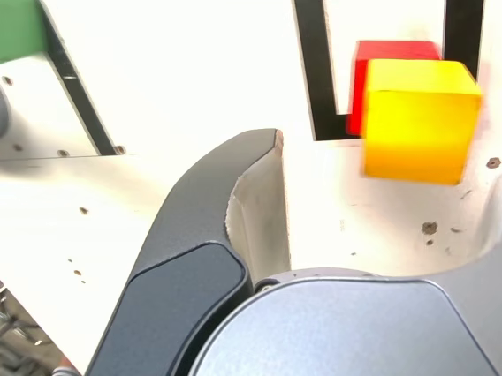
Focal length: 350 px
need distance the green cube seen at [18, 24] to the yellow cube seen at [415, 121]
25.5cm

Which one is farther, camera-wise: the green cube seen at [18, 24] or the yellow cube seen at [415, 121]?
the green cube

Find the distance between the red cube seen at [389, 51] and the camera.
17.2cm

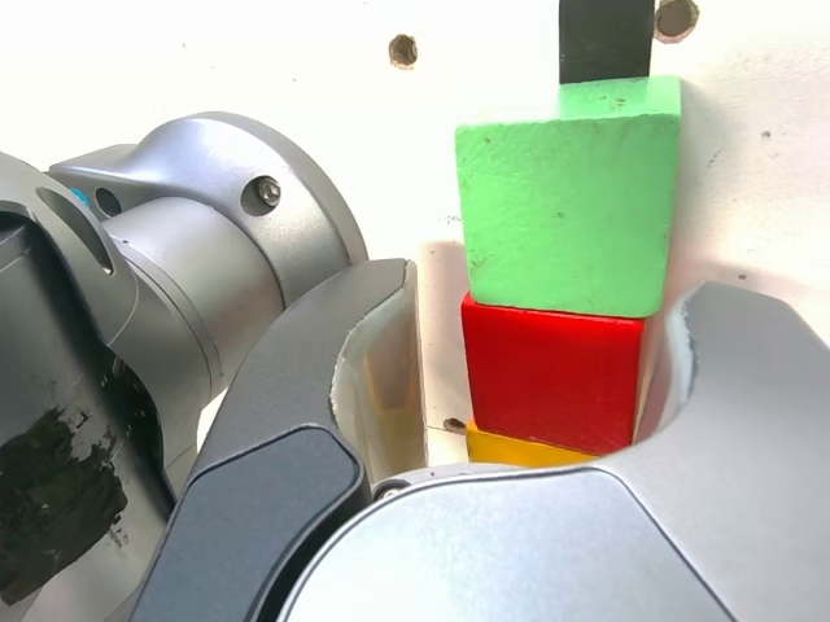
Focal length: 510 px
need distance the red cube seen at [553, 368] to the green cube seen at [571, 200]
4.0cm

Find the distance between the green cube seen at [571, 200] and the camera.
9.7cm

